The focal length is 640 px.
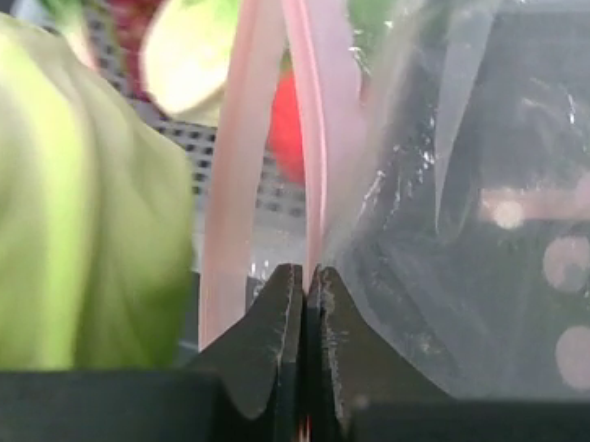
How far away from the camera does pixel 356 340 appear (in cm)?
9.6

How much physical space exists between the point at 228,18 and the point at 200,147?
10.8cm

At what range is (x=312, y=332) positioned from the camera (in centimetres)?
10.2

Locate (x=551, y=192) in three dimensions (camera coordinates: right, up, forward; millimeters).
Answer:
(134, 15, 325)

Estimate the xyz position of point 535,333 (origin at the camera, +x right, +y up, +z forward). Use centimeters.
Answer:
(12.0, -5.6, 31.4)

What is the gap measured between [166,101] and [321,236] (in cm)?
27.9

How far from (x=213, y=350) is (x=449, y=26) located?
0.999 ft

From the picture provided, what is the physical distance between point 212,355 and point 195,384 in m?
0.056

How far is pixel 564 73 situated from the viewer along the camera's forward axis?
337mm

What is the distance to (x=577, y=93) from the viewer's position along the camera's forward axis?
33.2cm

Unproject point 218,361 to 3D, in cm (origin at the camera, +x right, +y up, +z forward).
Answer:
(-1.0, -1.9, 8.7)

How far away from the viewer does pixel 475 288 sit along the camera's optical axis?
0.329 metres

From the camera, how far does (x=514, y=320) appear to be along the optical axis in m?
0.320

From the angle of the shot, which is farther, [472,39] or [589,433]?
[472,39]

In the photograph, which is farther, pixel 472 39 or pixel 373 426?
pixel 472 39

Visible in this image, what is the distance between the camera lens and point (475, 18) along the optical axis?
351 mm

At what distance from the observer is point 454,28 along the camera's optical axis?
35.1 cm

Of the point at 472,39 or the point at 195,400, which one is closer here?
the point at 195,400

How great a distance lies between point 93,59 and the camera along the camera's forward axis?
409 mm

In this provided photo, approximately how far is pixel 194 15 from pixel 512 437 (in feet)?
1.181

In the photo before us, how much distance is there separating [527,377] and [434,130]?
137mm
